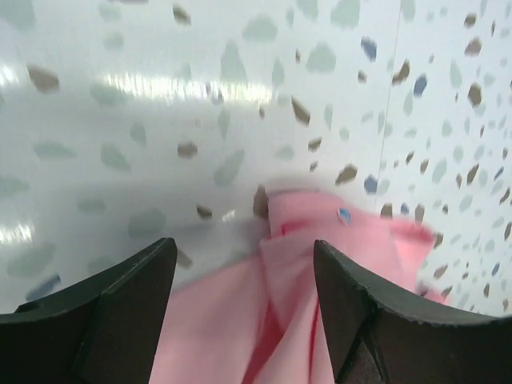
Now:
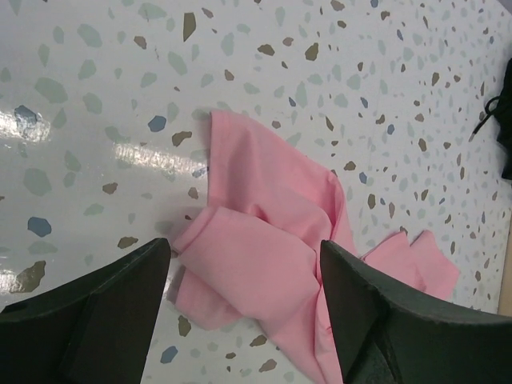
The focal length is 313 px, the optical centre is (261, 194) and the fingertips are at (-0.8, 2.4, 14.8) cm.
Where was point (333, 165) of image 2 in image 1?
[316, 184]
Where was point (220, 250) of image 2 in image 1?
out of view
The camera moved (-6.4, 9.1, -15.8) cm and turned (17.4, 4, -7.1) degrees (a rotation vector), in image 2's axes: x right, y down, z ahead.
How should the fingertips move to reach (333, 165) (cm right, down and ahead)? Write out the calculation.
Match in image 1: (316, 184)
Lens distortion: small
Corrected for the turn = (316, 184) rotated by (-17.4, -4, 7.1) degrees = (290, 286)
Parallax in y = 286 - 165 = 121 px
Pixels from centre = 286 - 194 = 92 px
Depth = (focal length * move down - pixels from centre * move ahead) / parallax = (313 * 9.1 - 92 * (-15.8)) / 121 = (2848.3 - (-1453.6)) / 121 = 4301.9 / 121 = 35.6 cm
Right of the camera = (x - centre x) * depth / focal length = (333 - 261) * 35.6 / 313 = 8.2 cm
Down from the camera = (y - centre y) * depth / focal length = (165 - 194) * 35.6 / 313 = -3.3 cm
Offset = (right, down, depth) - fingertips = (8.2, -3.3, 35.6) - (-0.8, 2.4, 14.8) = (9.0, -5.7, 20.8) cm
Between the fingers? no
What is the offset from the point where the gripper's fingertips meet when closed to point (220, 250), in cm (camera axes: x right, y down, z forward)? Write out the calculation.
Match in image 1: out of view, so can't triangulate
Estimated depth ~ 24.3 cm
Right of the camera = (x - centre x) * depth / focal length = (220 - 261) * 24.3 / 313 = -3.2 cm
Down from the camera = (y - centre y) * depth / focal length = (250 - 194) * 24.3 / 313 = 4.3 cm
Offset = (right, down, depth) - fingertips = (-3.2, 4.3, 24.3) - (-0.8, 2.4, 14.8) = (-2.4, 1.9, 9.5) cm
Between the fingers? no
